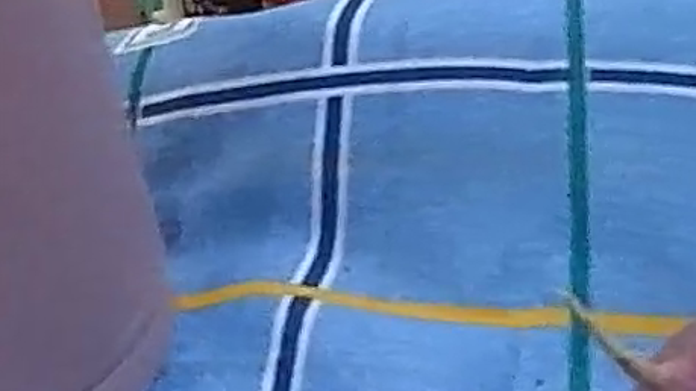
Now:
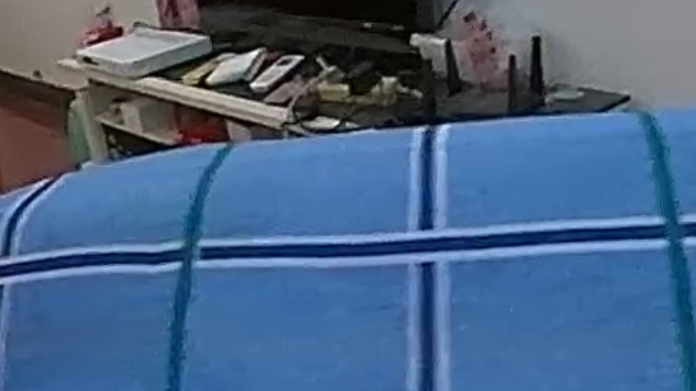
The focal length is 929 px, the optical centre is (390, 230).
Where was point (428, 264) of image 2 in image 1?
out of view
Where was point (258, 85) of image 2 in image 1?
out of view
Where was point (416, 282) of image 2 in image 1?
out of view
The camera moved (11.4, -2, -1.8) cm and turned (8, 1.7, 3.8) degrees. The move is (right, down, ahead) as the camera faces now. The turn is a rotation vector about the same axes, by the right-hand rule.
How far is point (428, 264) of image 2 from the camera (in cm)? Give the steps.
Same point in image 1: out of view, so can't triangulate
Estimated depth ≈ 29.0 cm
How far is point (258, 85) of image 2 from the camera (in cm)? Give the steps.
Same point in image 1: out of view, so can't triangulate
Estimated depth ≈ 185.8 cm
